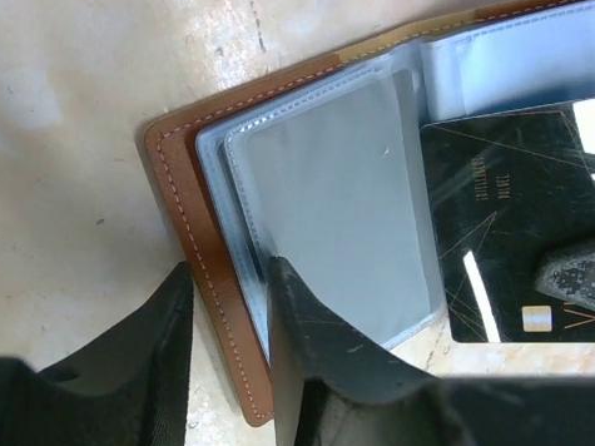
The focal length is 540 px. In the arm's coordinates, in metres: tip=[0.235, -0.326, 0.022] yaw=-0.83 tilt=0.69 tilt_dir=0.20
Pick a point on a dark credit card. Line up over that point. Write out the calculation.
Dark credit card: pixel (527, 168)
Going straight down, the gripper lands at: (233, 270)
Error right in the image: about 0.085 m
Error up in the image: about 0.025 m
Image right, in the arm's axes = (cos(yaw), sin(yaw)) = (cos(-0.83), sin(-0.83)) = (0.675, -0.738)
Image up, in the arm's axes = (-sin(yaw), cos(yaw)) = (0.738, 0.675)
Move = error right * image right + error up * image up = 0.085 * (0.675, -0.738) + 0.025 * (0.738, 0.675) = (0.076, -0.046) m
Target = tip + move = (0.235, -0.326) + (0.076, -0.046) = (0.311, -0.372) m
Distance to move = sqrt(0.076^2 + (-0.046)^2) = 0.089 m
Lined up before moving (within 0.02 m)? 0.089 >= 0.02, so no
